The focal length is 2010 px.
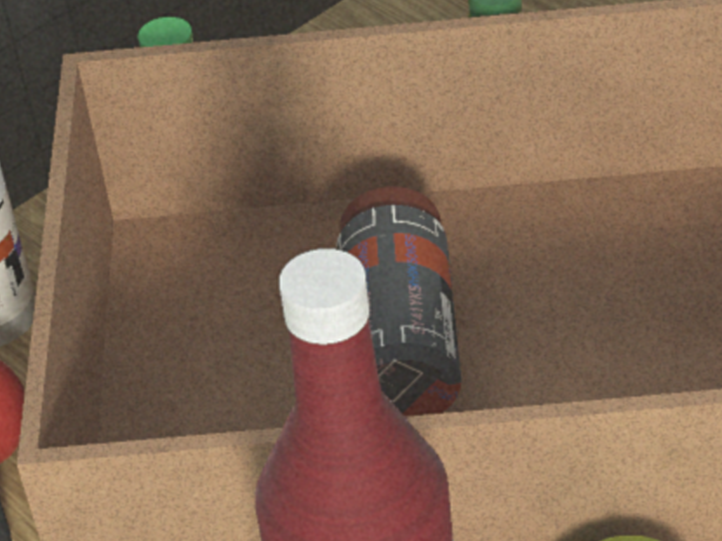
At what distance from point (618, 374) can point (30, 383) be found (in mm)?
318

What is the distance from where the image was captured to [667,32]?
110.9 cm

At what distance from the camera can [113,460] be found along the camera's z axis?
0.897m

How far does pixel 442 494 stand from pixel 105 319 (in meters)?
0.398

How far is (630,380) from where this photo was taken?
1.061 m

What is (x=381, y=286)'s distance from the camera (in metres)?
1.042

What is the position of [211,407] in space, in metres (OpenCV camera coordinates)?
(-0.080, 0.073, 1.073)

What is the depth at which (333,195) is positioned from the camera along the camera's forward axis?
3.879 feet

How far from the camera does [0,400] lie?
3.367 feet

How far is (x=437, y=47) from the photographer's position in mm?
1111

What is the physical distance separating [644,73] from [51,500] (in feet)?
1.399

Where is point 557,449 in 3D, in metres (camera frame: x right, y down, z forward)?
(0.088, 0.081, 0.904)

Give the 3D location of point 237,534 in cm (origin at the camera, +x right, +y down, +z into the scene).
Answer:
(-5.7, 12.3, 93.6)

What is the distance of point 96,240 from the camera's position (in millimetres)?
1119

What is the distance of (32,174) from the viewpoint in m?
1.566
